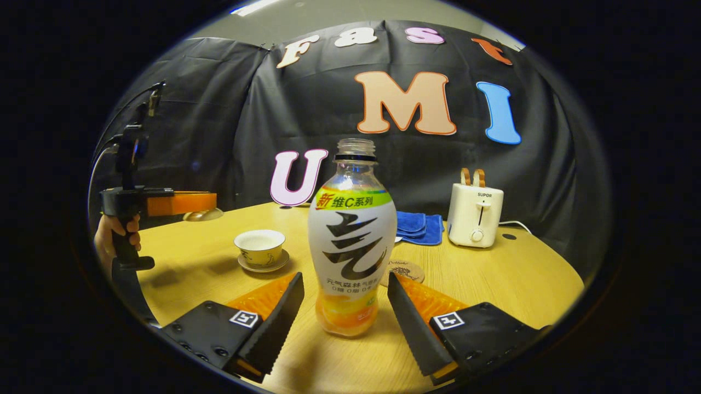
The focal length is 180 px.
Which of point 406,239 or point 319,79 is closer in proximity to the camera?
point 406,239

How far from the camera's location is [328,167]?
2.282 ft

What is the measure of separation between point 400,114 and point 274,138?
0.566m

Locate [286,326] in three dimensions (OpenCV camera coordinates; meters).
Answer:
(-0.041, 0.090, 0.075)

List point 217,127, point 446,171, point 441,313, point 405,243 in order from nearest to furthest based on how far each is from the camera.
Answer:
point 441,313 < point 405,243 < point 446,171 < point 217,127

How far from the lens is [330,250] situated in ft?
0.324

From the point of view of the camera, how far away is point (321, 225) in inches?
3.92

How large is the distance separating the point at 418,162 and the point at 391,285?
520mm

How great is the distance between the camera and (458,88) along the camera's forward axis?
0.422m

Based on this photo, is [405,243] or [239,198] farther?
[239,198]

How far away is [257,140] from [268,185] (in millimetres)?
263

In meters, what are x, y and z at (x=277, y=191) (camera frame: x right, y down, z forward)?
(-0.327, -0.051, 0.716)

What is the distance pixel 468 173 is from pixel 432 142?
7.39 inches

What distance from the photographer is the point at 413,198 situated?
580mm

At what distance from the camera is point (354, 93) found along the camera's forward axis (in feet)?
1.926

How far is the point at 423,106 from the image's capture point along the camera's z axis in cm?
49.8

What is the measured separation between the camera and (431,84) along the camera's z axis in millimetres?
460
